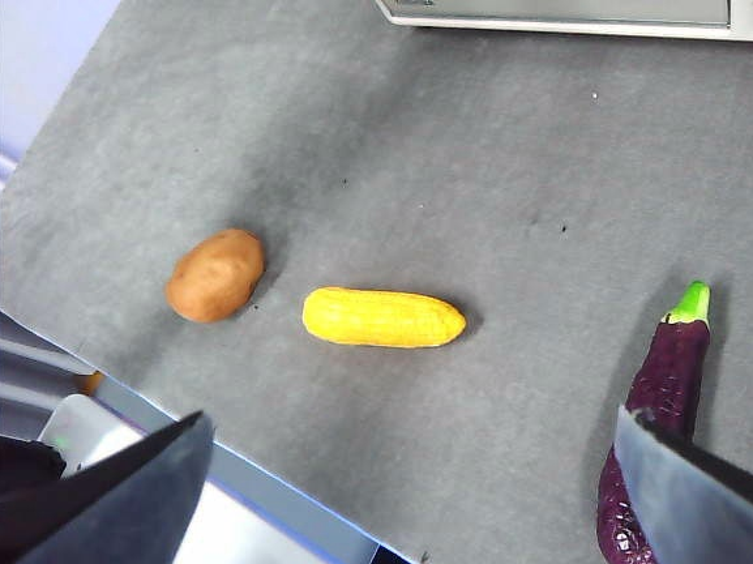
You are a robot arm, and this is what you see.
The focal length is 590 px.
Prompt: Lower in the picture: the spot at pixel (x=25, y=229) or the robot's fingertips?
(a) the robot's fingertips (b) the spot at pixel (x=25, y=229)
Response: a

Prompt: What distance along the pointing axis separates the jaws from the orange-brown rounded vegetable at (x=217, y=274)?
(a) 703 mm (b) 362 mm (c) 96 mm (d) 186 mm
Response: b

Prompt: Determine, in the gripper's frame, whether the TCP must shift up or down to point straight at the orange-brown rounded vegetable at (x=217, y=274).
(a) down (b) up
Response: a

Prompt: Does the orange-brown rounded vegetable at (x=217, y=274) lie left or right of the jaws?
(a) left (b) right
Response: a

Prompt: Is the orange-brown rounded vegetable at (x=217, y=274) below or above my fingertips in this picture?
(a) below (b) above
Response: b

